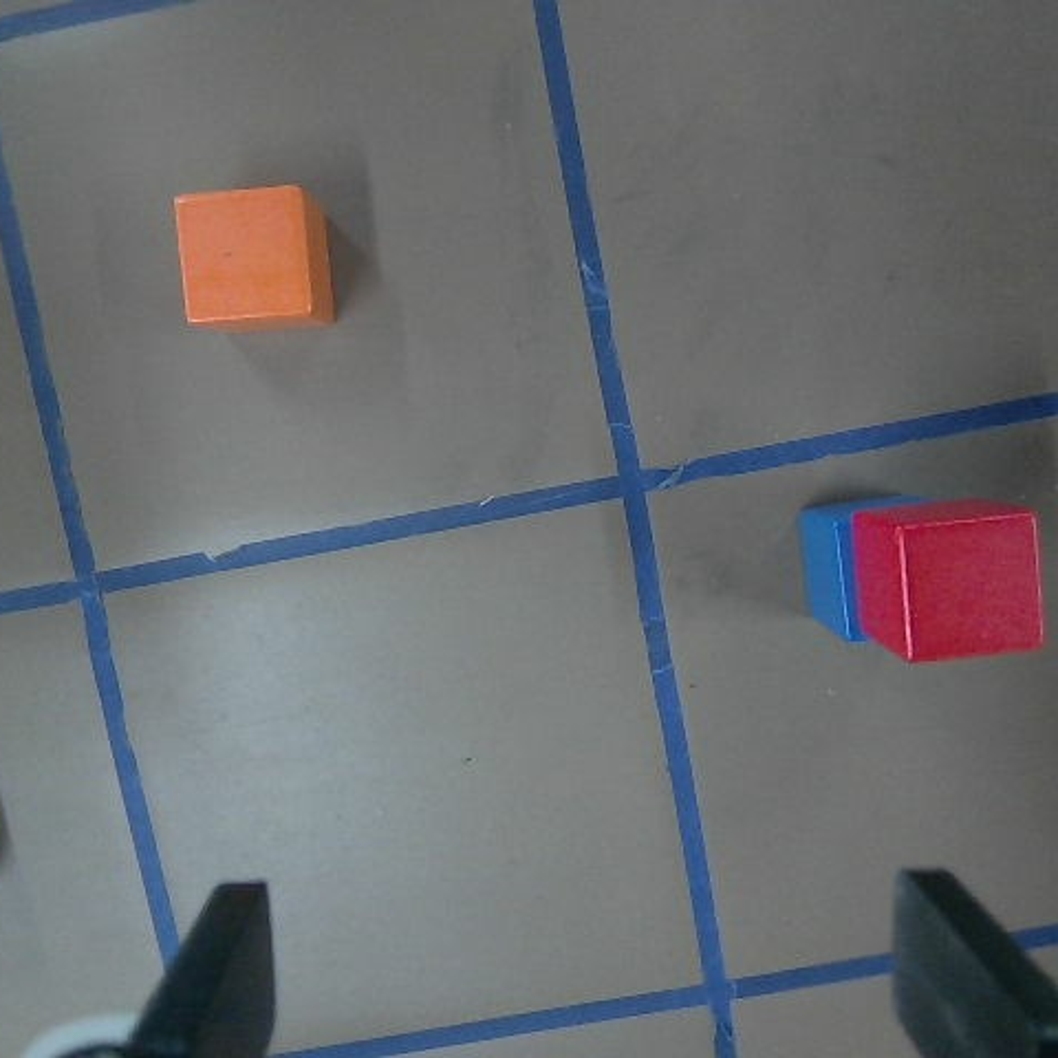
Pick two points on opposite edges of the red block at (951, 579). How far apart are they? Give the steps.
Actual size ~ 6.0 cm
Edge pixels: (859, 587), (1039, 573)
Size in pixels = sqrt((1039 - 859)**2 + (587 - 573)**2) = 181 px
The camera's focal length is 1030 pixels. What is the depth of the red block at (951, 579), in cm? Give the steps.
Distance from the camera = focal length * actual size / size in pixels = 1030 * 6.0 / 181 = 34.1 cm
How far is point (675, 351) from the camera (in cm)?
43.5
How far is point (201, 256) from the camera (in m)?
0.39
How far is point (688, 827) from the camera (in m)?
0.46
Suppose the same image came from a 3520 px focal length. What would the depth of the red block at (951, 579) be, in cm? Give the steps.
Distance from the camera = focal length * actual size / size in pixels = 3520 * 6.0 / 181 = 116.7 cm
